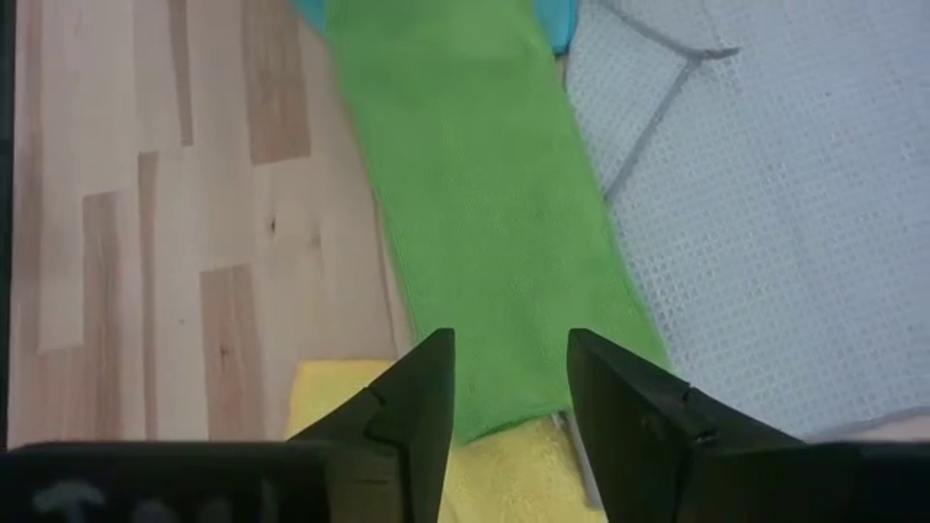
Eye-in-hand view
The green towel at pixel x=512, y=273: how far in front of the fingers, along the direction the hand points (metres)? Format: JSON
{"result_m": 0.181}
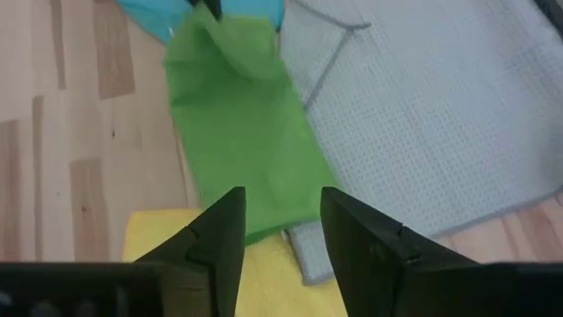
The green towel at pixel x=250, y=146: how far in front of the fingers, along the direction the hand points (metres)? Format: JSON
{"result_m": 0.230}
